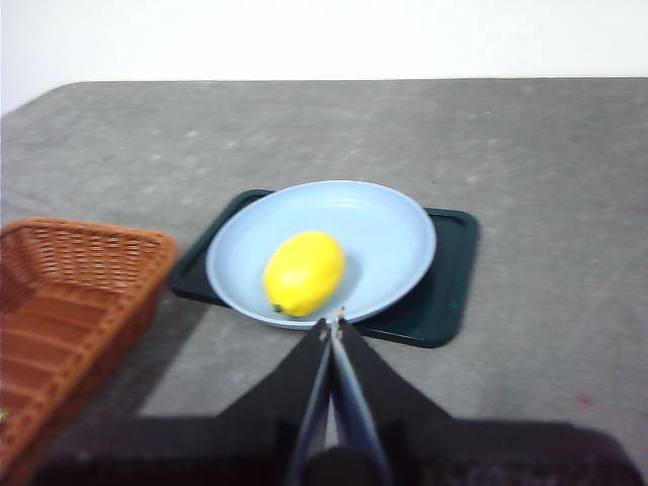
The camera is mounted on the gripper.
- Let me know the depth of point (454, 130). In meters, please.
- It's roughly 0.586 m from the lens.
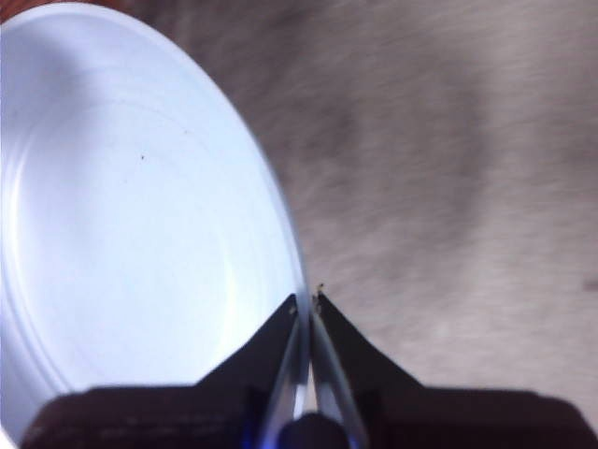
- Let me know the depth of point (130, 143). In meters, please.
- It's roughly 0.166 m from the lens.
